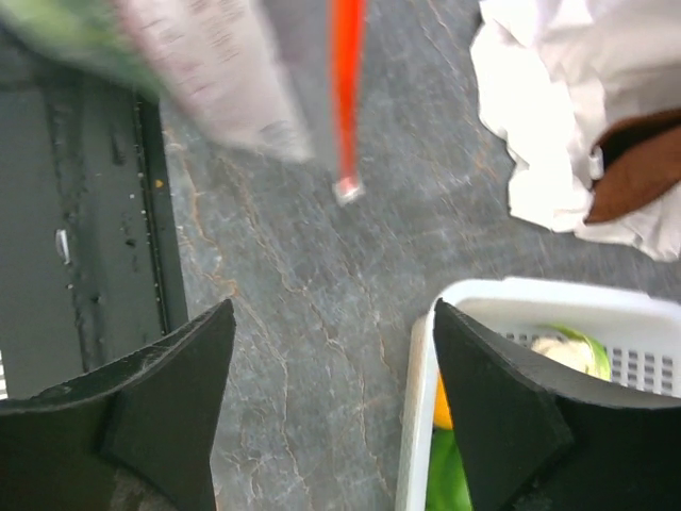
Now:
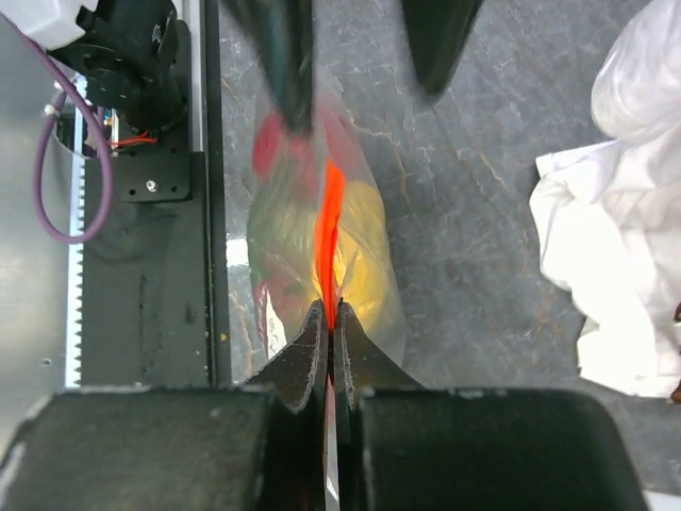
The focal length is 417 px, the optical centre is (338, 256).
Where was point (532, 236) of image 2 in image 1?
[472, 85]
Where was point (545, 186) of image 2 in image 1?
[488, 31]
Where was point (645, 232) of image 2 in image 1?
[567, 85]
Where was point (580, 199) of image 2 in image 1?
[520, 42]
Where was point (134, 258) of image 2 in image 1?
[36, 83]
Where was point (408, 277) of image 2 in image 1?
[357, 119]
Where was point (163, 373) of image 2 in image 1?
[92, 218]
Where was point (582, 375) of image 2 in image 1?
[511, 213]
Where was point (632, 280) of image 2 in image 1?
[556, 126]
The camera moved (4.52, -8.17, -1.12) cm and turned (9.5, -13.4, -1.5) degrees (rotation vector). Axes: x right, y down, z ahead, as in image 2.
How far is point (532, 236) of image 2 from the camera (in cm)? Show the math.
In image 1: (472, 85)
Lens distortion: small
With the camera's turn undone = (472, 85) rotated by (-9.5, 13.4, 1.5) degrees = (584, 153)
Disparity in y = 153 - 236 = -83 px
Pixels from centre = 153 - 256 = -103 px
Depth = (focal length * move down - pixels from centre * move ahead) / disparity = (417 * (-8.17) - (-103) * (-1.12)) / (-83) = (-3406.89 - 115.36) / (-83) = -3522.25 / (-83) = 42.4 cm
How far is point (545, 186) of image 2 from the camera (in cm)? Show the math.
In image 1: (488, 31)
Lens distortion: small
With the camera's turn undone = (488, 31) rotated by (-9.5, 13.4, 1.5) degrees = (599, 99)
Disparity in y = 99 - 186 = -87 px
Pixels from centre = 99 - 256 = -157 px
Depth = (focal length * move down - pixels from centre * move ahead) / disparity = (417 * (-8.17) - (-157) * (-1.12)) / (-87) = (-3406.89 - 175.84) / (-87) = -3582.73 / (-87) = 41.2 cm
